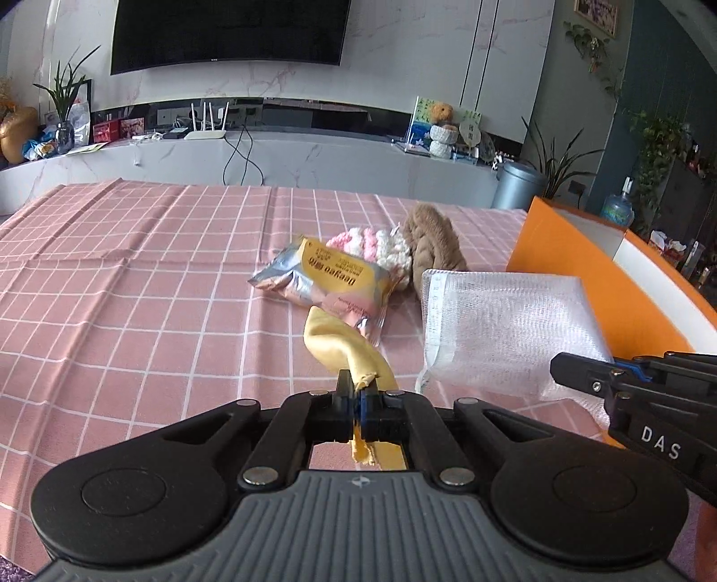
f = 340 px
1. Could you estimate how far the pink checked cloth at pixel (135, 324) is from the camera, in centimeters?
The estimated depth of the pink checked cloth at pixel (135, 324) from the camera is 25.0 centimeters.
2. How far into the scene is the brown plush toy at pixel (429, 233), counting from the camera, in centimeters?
The camera sees the brown plush toy at pixel (429, 233) at a depth of 28.2 centimeters.
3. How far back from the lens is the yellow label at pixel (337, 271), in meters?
The estimated depth of the yellow label at pixel (337, 271) from the camera is 0.299 meters.
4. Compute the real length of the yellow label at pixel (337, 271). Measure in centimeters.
Measured end to end, the yellow label at pixel (337, 271) is approximately 6.6 centimeters.
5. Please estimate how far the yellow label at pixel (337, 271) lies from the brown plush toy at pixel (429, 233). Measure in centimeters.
A string stretched from the yellow label at pixel (337, 271) to the brown plush toy at pixel (429, 233) would measure 8.9 centimeters.
